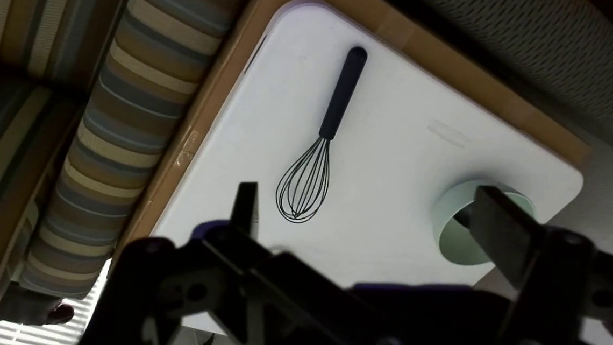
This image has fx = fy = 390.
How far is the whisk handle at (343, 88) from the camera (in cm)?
50.9
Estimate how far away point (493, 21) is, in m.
0.50
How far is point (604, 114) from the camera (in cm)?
58.5
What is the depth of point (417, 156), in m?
0.59
